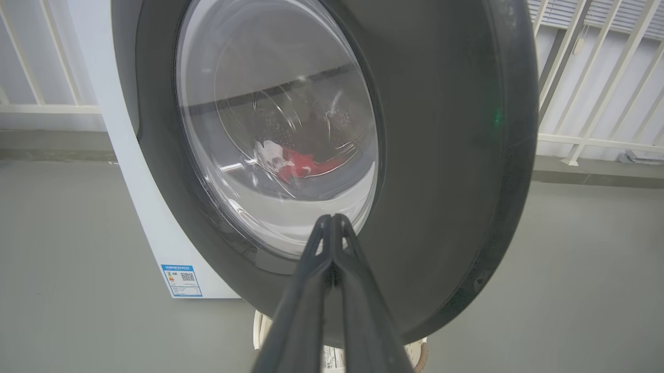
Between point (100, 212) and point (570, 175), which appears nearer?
point (100, 212)

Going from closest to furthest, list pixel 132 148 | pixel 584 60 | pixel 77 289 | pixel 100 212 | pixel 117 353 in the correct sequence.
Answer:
pixel 132 148 → pixel 117 353 → pixel 77 289 → pixel 100 212 → pixel 584 60

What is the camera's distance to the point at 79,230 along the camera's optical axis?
79.4 centimetres

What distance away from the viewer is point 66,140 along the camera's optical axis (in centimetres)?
120.1

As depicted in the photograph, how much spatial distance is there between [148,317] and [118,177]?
0.81 metres

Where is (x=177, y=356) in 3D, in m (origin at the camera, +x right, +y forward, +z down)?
(-0.318, 0.502, 0.359)

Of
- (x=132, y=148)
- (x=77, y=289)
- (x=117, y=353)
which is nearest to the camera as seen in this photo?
(x=132, y=148)

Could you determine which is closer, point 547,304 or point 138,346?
point 138,346

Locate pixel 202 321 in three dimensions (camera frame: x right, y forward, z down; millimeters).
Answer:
(-297, 568, 322)

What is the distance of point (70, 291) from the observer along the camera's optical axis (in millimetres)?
606

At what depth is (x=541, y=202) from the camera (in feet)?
3.70

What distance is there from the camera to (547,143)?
1.47m

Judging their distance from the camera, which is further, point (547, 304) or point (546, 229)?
point (546, 229)

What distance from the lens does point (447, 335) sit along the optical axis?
0.57 meters

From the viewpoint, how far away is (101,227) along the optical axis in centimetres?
81.7

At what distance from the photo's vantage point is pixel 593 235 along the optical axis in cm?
92.5

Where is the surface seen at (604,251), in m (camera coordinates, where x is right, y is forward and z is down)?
(0.976, 0.849, 0.248)

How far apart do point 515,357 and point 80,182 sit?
5.336 ft

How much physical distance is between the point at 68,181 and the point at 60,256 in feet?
1.77

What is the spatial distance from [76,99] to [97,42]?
1238mm

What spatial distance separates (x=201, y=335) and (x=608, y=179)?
1.97m

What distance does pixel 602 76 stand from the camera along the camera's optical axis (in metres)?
1.22

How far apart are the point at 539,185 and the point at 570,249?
1.726 ft
